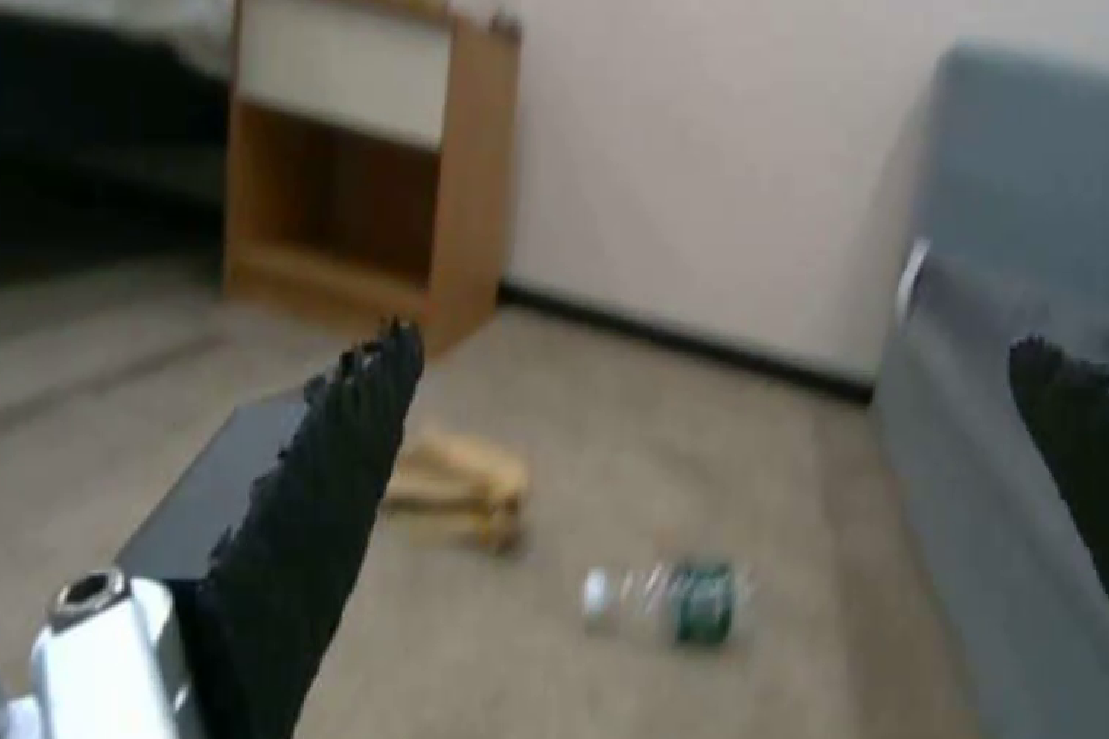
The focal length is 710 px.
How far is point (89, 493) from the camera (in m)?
0.716
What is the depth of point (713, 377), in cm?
145.6
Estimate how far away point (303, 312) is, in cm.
124.4
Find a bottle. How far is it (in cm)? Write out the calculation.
Position in the image: (670, 595)
Endpoints: (579, 603), (737, 603)
Span in the image = 737 - 579 = 158 px
True span ≈ 16.0 cm
Distance from the camera = focal length · true span / span in the image = 710 · 16.0 / 158 = 71.9 cm
